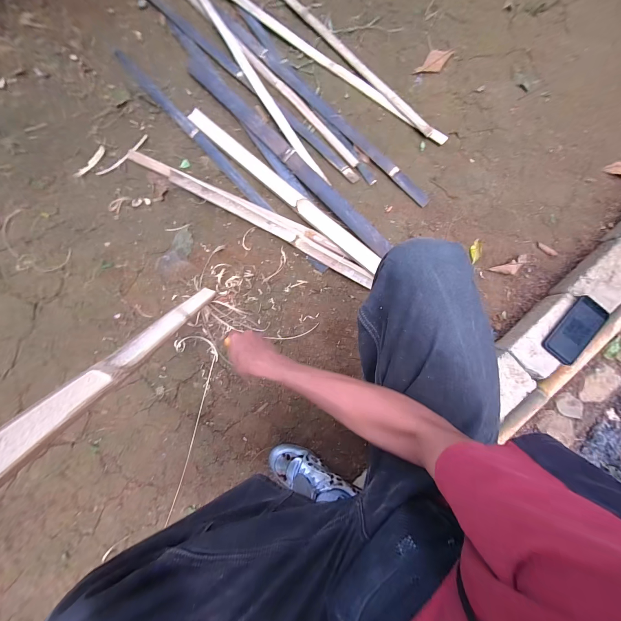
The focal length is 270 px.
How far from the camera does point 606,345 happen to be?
25.96 inches

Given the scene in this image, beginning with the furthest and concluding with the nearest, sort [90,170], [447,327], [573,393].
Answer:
1. [90,170]
2. [573,393]
3. [447,327]

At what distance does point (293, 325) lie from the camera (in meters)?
0.70

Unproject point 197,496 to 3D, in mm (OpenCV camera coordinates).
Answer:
(-280, 458, 663)

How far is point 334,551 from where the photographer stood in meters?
0.36

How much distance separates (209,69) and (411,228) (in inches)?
29.10

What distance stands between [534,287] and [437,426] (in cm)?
65.3

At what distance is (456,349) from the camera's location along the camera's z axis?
318 mm

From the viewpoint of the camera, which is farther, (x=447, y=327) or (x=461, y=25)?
(x=461, y=25)

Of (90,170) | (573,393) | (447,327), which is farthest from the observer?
(90,170)

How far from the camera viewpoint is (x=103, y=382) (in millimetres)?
308

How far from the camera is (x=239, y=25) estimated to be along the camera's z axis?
2.585 ft

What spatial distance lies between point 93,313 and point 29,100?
0.66 meters

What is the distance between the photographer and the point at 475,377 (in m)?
0.33

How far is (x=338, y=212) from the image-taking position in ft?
2.33

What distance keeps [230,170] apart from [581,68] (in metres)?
1.06

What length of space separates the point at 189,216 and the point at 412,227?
2.024 ft

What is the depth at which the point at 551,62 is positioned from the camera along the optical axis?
0.79m

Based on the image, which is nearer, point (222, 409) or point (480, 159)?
point (222, 409)

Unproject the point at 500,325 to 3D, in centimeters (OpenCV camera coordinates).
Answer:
(49.6, 4.0, 70.3)

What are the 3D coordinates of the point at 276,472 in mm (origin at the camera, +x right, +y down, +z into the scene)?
(-79, 379, 630)

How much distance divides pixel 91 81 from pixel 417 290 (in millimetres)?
1115

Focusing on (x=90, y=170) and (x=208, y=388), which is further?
(x=90, y=170)
